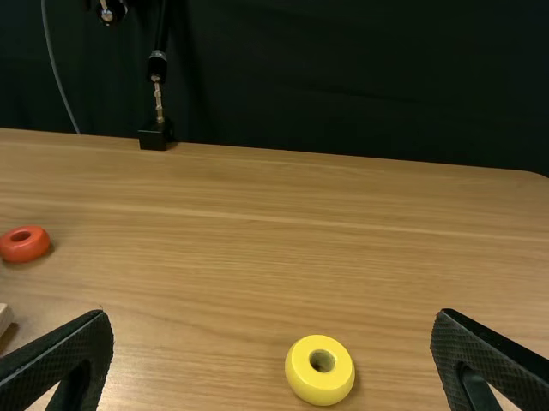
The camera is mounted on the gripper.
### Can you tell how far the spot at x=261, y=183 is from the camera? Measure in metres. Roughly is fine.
Around 0.50 m.

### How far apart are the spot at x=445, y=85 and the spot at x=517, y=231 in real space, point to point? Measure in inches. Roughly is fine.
Around 13 in.

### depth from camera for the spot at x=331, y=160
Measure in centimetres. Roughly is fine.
Around 59 cm.

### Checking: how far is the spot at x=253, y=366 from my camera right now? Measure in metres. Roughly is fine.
Around 0.25 m.

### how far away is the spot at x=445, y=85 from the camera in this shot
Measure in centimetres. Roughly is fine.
Around 62 cm.

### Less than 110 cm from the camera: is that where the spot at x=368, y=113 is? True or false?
True.

